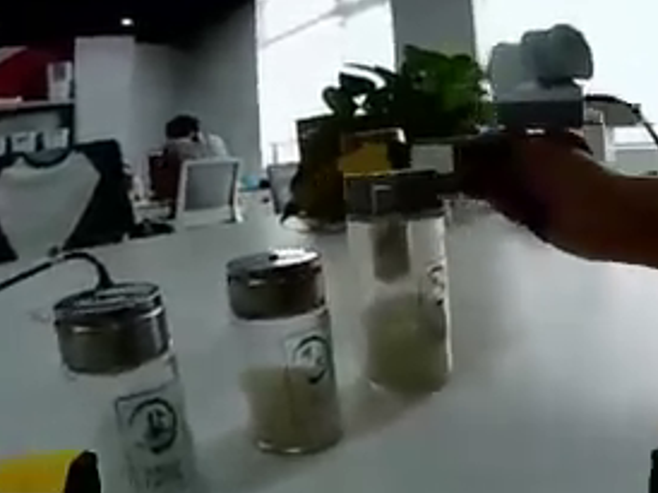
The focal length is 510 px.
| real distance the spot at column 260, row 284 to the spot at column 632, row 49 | 95.4 inches |
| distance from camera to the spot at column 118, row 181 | 45.2 inches |
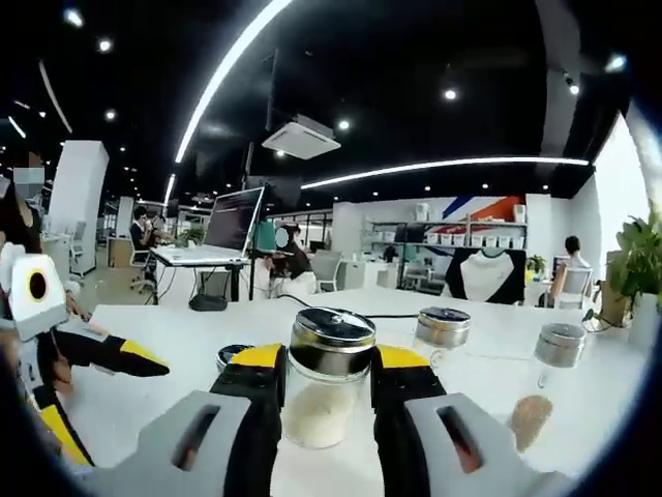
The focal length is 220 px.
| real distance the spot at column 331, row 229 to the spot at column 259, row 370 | 229.1 inches |
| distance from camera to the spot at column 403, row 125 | 114.0 inches |
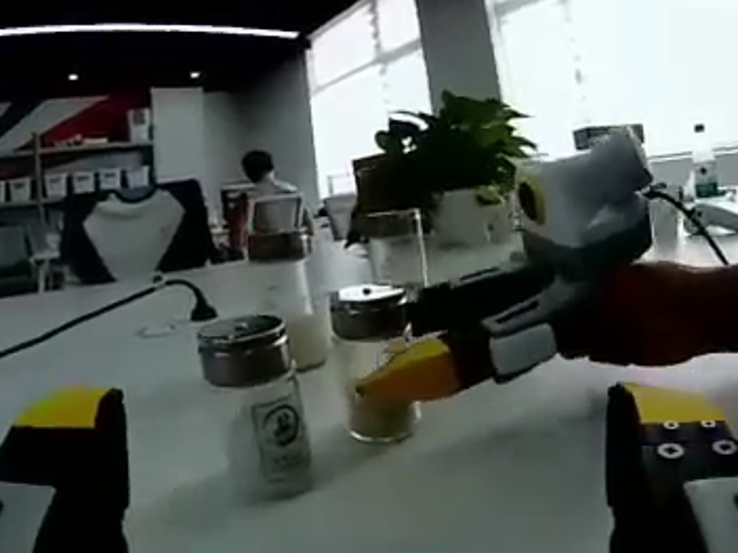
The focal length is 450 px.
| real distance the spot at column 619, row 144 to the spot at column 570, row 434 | 6.2 inches |
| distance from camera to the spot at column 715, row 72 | 58.9 inches |
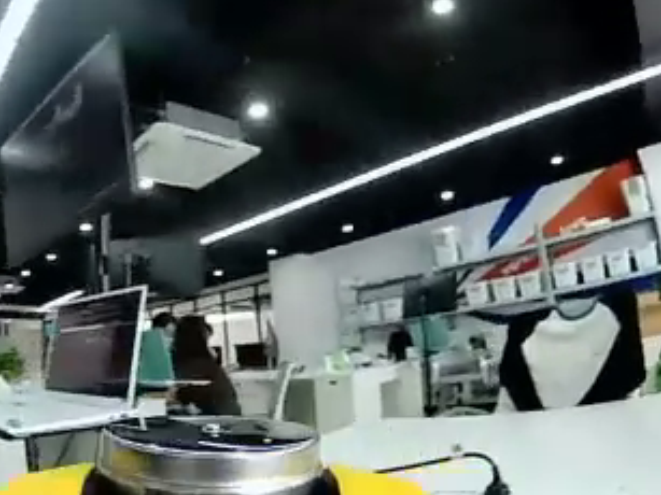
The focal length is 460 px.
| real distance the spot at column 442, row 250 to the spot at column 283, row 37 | 128.8 inches |
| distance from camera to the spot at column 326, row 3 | 103.5 inches |
